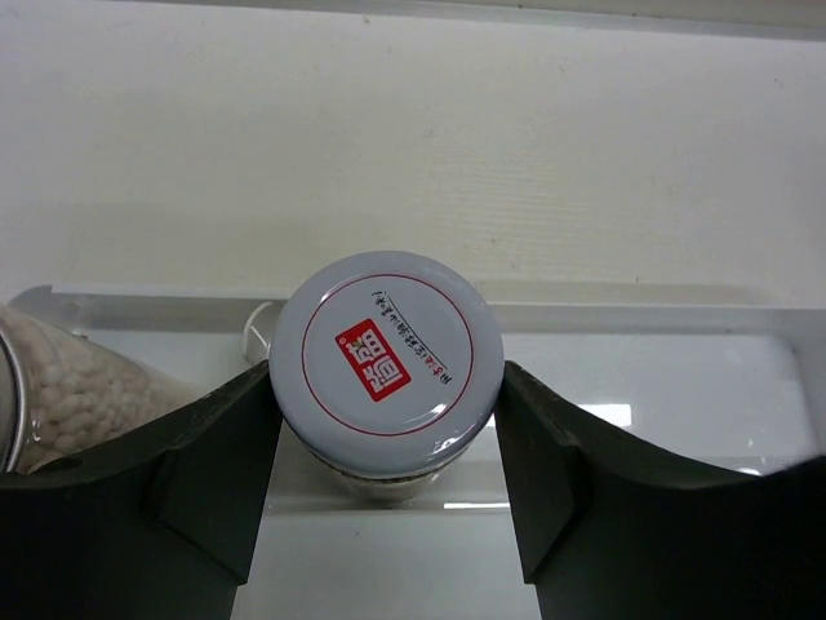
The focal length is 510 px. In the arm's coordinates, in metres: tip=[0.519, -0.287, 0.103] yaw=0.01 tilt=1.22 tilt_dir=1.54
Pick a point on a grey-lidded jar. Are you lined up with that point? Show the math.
Grey-lidded jar: at (389, 361)
Going straight down, the gripper lands at: (387, 373)
Error right in the image ≈ -0.001 m
Error up in the image ≈ -0.001 m
Image right, in the arm's axes = (cos(yaw), sin(yaw)) = (cos(0.01), sin(0.01)) = (1.000, 0.010)
Image up, in the arm's axes = (-sin(yaw), cos(yaw)) = (-0.010, 1.000)
Move = error right · image right + error up · image up = -0.001 · (1.000, 0.010) + (-0.001) · (-0.010, 1.000) = (-0.001, -0.001) m
New position = tip + move = (0.519, -0.287) + (-0.001, -0.001) = (0.518, -0.288) m
Length of the move = √((-0.001)² + (-0.001)²) = 0.001 m
Lined up (within 0.02 m)? 0.001 < 0.02, so yes
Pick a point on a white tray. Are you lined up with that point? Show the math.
White tray: at (720, 386)
Going straight down, the gripper lands at: (387, 373)
Error right in the image ≈ 0.167 m
Error up in the image ≈ 0.013 m (as if seen from straight overhead; perspective puts the point's pixel below the landing spot)
Image right, in the arm's axes = (cos(yaw), sin(yaw)) = (cos(0.01), sin(0.01)) = (1.000, 0.010)
Image up, in the arm's axes = (-sin(yaw), cos(yaw)) = (-0.010, 1.000)
Move = error right · image right + error up · image up = 0.167 · (1.000, 0.010) + 0.013 · (-0.010, 1.000) = (0.167, 0.015) m
New position = tip + move = (0.519, -0.287) + (0.167, 0.015) = (0.686, -0.272) m
Length of the move = √(0.167² + 0.015²) = 0.168 m
Lined up (within 0.02 m)? 0.168 ≥ 0.02, so no
